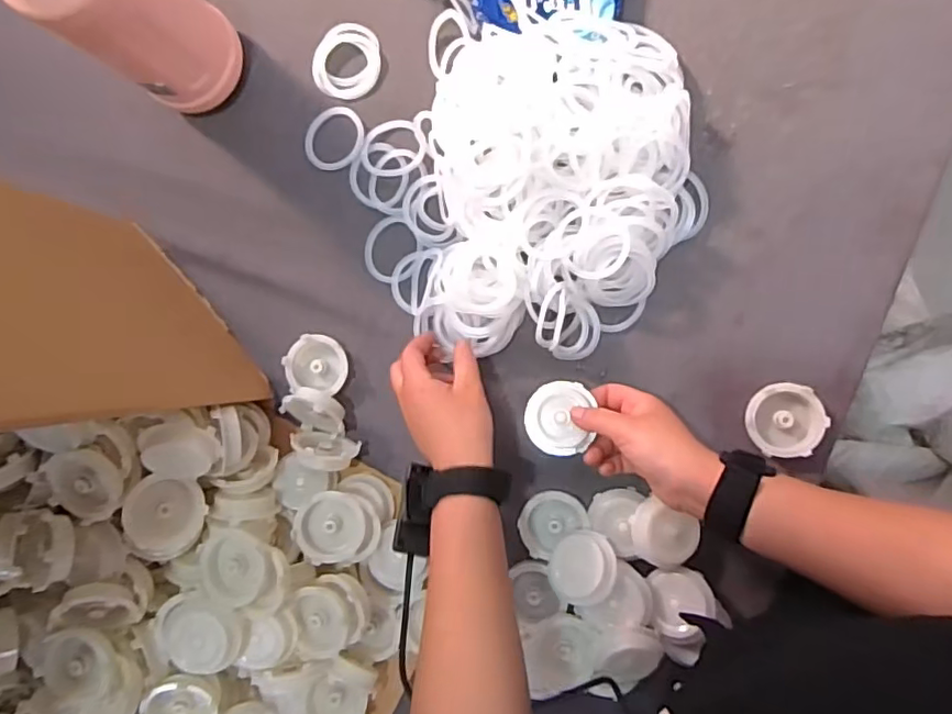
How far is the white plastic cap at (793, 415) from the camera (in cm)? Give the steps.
Opposite edges: (744, 421), (831, 421)
Real span ≈ 7.1 cm
Span in the image = 831 − 744 = 87 px
Focal length ≈ 620 px
Depth = focal length × real span / span in the image = 620 × 7.1 / 87 = 50.6 cm
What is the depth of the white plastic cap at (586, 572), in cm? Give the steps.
Opposite edges: (582, 530), (582, 606)
Real span ≈ 6.1 cm
Span in the image = 606 − 530 = 76 px
Depth = focal length × real span / span in the image = 620 × 6.1 / 76 = 49.8 cm
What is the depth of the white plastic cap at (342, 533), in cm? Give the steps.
Opposite edges: (292, 528), (381, 528)
Real span ≈ 7.4 cm
Span in the image = 381 − 292 = 89 px
Depth = focal length × real span / span in the image = 620 × 7.4 / 89 = 51.6 cm
